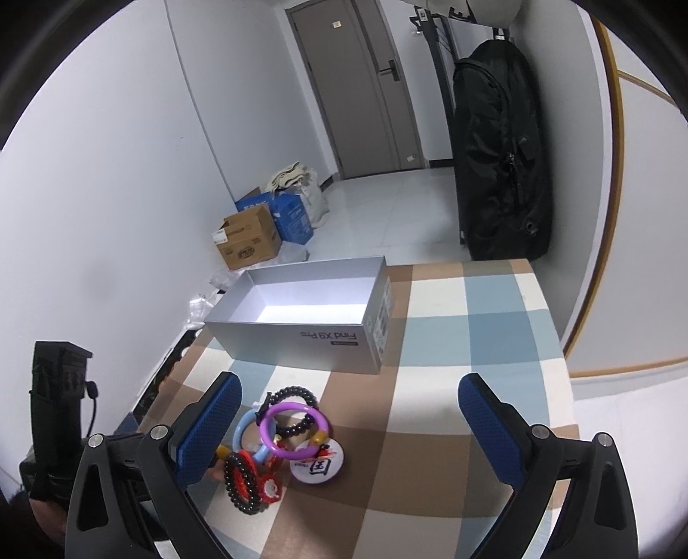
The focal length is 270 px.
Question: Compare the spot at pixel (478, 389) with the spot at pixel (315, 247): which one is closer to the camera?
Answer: The spot at pixel (478, 389) is closest.

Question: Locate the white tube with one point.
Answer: I don't see a white tube.

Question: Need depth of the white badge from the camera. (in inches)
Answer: Roughly 6.5 inches from the viewpoint.

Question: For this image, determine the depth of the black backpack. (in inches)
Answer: Roughly 12.6 inches from the viewpoint.

